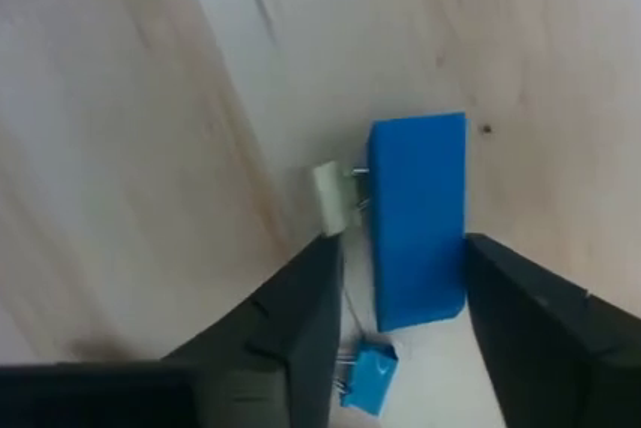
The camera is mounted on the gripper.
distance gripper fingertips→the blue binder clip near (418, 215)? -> roughly 0.7 inches
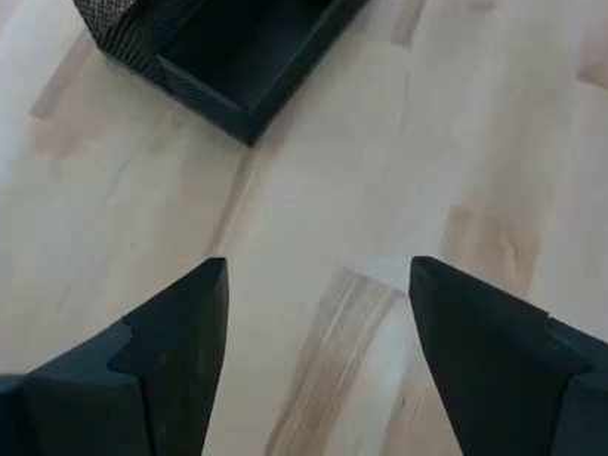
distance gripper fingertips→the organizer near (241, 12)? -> roughly 7.8 inches
